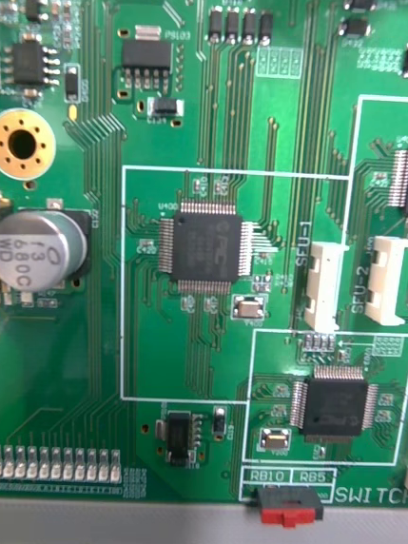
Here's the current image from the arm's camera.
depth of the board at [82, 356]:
0.057 m
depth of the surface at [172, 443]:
0.060 m
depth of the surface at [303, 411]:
0.060 m
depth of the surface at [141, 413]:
0.060 m
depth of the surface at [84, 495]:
0.062 m
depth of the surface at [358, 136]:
0.053 m
